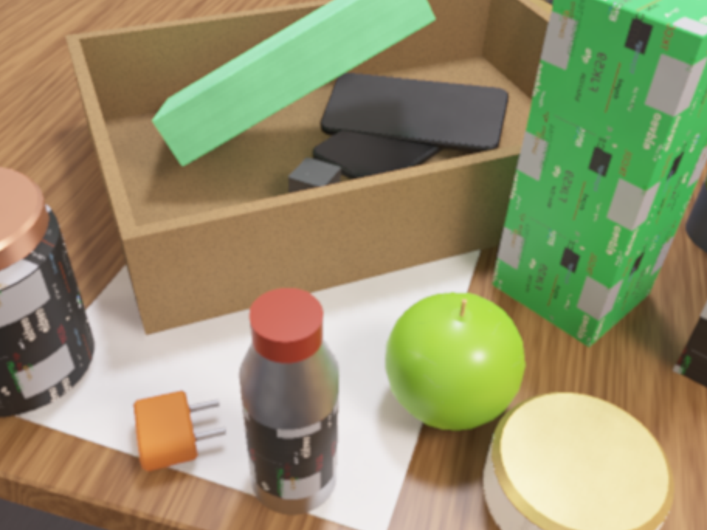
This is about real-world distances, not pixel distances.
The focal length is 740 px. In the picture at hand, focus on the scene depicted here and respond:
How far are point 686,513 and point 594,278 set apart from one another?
5.16 inches

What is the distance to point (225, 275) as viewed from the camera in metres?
0.44

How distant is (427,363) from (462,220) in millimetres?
152

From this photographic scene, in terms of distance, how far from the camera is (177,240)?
407mm

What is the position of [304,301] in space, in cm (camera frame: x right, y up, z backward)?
(-2.0, -1.5, -30.1)

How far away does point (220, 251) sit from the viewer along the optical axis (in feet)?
1.39

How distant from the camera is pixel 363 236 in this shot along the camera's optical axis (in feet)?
1.51

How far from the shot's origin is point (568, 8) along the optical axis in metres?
0.36

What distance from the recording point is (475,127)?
588 mm

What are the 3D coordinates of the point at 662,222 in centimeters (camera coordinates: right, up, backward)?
(17.4, 2.4, -41.9)

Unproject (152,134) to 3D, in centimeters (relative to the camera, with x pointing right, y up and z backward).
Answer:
(-16.3, 10.6, -60.4)

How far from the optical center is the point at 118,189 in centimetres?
42.6

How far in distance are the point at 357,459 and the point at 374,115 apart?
317 millimetres

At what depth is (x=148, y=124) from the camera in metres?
0.61

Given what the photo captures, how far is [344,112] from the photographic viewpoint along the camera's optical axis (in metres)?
0.61
